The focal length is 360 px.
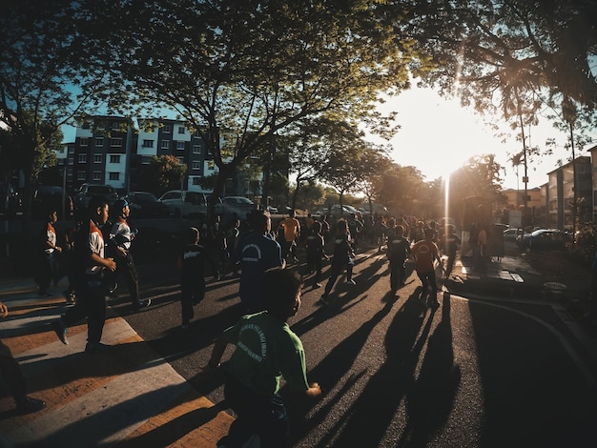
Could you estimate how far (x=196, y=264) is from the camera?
18.5 feet

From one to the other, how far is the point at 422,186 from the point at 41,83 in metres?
59.3

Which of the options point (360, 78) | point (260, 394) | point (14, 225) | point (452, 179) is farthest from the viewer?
point (452, 179)

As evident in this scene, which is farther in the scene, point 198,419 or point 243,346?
point 198,419

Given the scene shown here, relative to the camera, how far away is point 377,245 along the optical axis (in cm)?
2472

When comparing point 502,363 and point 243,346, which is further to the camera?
point 502,363

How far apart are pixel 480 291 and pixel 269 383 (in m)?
9.89

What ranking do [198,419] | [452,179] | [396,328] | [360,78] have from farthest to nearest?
1. [452,179]
2. [360,78]
3. [396,328]
4. [198,419]

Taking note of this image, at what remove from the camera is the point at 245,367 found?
7.11ft

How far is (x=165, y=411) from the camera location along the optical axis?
3385 millimetres

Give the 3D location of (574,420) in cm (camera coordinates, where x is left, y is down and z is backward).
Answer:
(-272, 194, -352)

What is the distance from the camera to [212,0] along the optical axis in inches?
371

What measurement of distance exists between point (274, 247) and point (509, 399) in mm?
3142

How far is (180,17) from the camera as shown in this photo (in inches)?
373

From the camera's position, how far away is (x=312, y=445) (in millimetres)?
2953

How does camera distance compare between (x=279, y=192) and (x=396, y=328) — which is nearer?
(x=396, y=328)

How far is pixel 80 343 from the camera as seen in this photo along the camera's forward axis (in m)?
5.05

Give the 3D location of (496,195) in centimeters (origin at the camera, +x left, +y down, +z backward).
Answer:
(-2844, -404, -5134)

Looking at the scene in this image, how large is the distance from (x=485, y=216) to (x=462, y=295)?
17.5 feet

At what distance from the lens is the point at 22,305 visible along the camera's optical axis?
664 centimetres

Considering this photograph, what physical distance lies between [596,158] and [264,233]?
5848 centimetres

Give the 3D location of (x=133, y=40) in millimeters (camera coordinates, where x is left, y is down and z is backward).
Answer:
(4727, -5275, -10266)

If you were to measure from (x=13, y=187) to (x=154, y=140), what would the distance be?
120 feet
